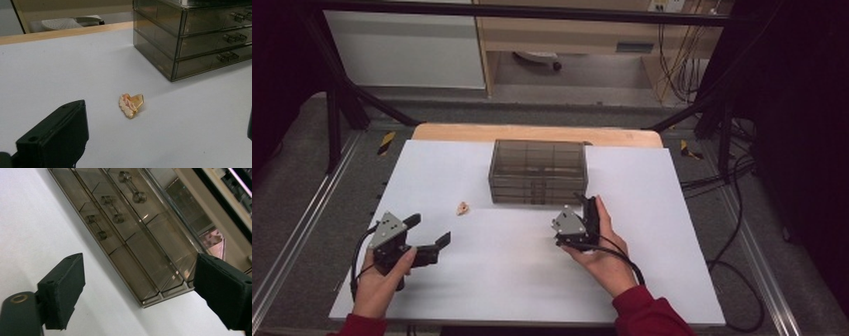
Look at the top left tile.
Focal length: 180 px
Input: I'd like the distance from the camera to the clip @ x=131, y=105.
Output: About 22.2cm.
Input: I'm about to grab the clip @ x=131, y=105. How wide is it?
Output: About 2.7cm.
